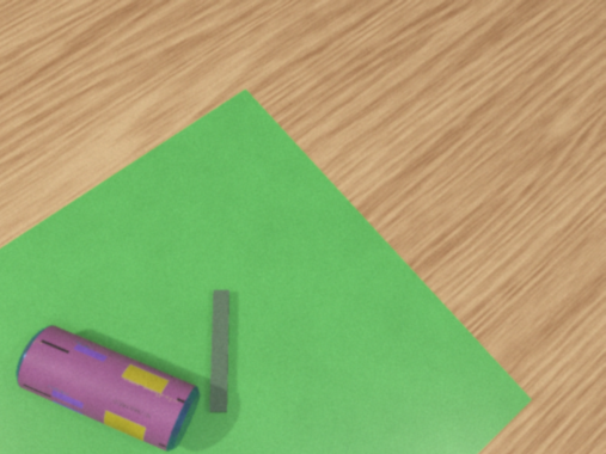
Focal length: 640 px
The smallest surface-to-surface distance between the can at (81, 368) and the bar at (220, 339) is 0.9 cm.
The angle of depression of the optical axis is 68°.
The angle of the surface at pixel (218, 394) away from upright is 90°.
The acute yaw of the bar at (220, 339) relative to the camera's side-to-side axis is 89°.
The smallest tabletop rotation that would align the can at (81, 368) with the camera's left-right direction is 22°.
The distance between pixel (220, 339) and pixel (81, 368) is 11.4 cm.
